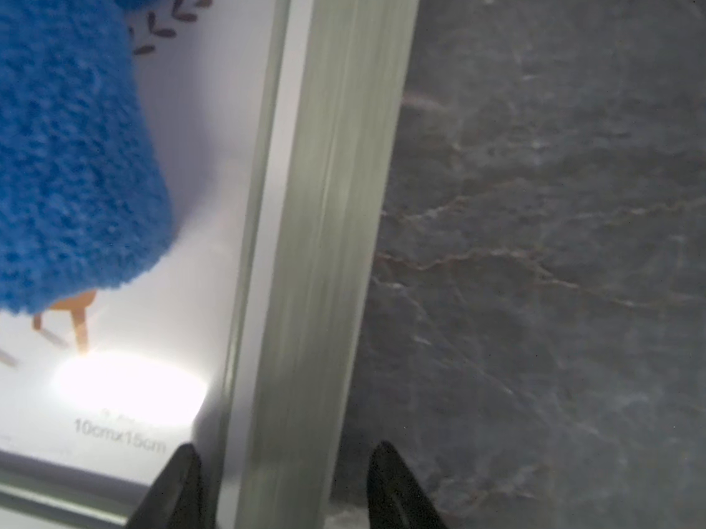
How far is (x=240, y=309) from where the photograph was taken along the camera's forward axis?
3.58 inches

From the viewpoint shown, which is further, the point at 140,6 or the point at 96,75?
the point at 140,6

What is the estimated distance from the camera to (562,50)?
93mm

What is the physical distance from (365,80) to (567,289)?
0.061 meters

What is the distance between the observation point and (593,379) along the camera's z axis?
0.106 meters

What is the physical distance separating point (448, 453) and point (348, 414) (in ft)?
0.081

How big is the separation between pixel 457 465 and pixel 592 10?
96 millimetres

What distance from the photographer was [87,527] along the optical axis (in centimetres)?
9.5

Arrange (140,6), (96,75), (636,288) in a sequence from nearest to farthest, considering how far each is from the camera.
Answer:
(96,75) → (140,6) → (636,288)

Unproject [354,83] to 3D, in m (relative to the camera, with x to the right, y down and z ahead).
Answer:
(0.000, -0.034, 0.083)

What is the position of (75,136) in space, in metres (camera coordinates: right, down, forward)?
(-0.043, -0.018, 0.057)

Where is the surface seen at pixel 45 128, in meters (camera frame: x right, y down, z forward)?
(-0.046, -0.019, 0.054)

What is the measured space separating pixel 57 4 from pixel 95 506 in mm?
105

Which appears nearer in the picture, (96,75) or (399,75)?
(96,75)

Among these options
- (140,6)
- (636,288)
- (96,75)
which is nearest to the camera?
(96,75)

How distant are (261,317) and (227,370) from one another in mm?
16

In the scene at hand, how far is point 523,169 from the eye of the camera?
0.097m

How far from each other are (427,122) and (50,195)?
0.245ft

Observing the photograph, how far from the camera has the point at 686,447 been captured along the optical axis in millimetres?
110

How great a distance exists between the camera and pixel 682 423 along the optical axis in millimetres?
109

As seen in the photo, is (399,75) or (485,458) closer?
(399,75)

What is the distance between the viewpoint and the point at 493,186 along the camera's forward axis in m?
0.097

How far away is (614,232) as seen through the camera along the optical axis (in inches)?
3.95
